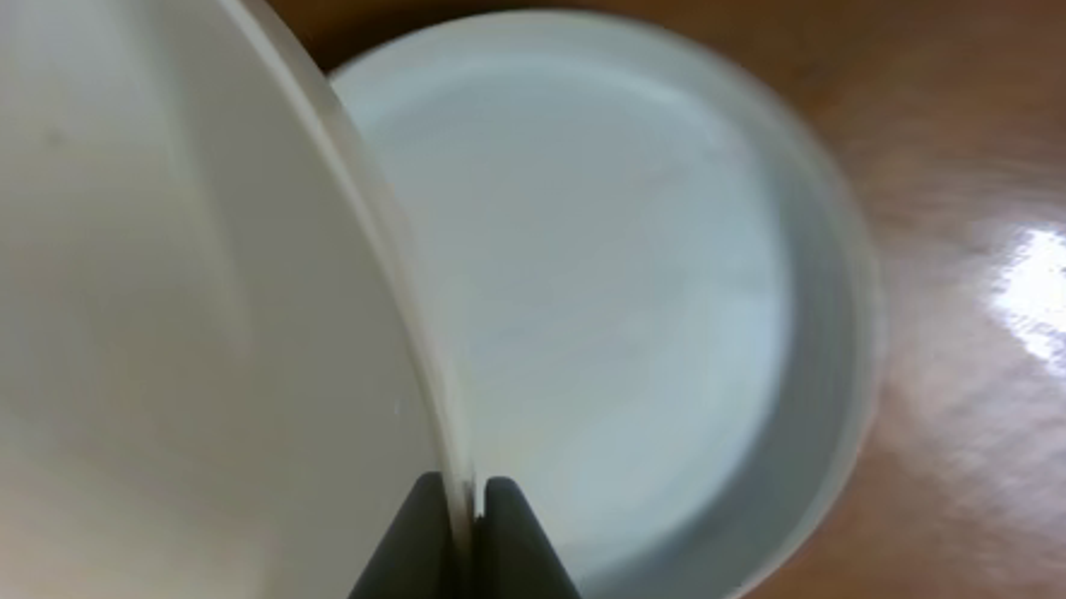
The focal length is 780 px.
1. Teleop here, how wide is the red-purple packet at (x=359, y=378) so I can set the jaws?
No red-purple packet visible.
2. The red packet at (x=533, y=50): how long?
Not in frame.
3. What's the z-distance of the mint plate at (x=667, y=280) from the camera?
23.0cm.
